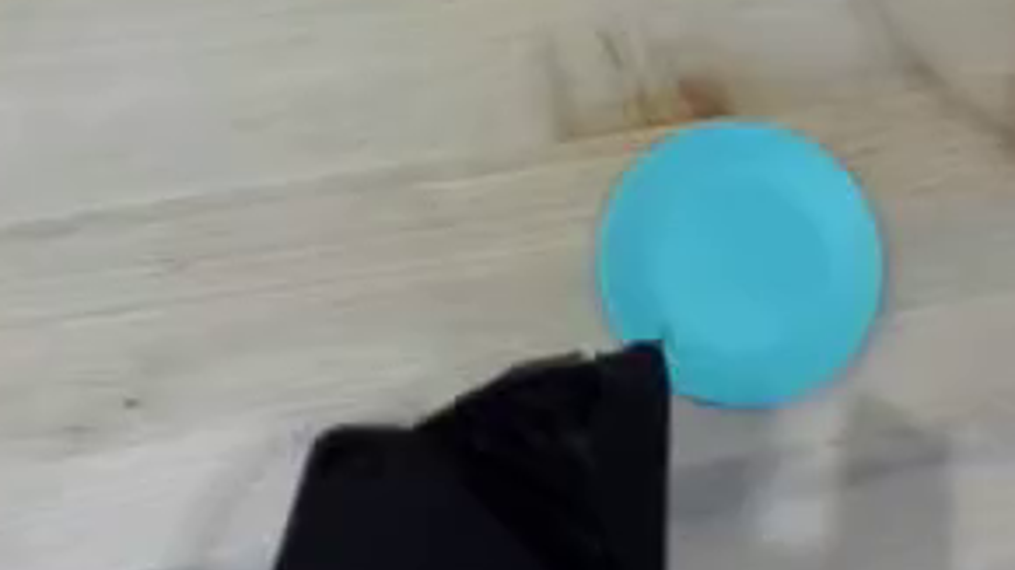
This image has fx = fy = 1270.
Ignore everything else; how wide is the turquoise plate at (743,267)? No need to be exact. Say it as you would aloud.

Twelve centimetres.

For this image, determine the depth of the turquoise plate at (743,267). No need to be exact. Say it as you would aloud.

Fifty-one centimetres.

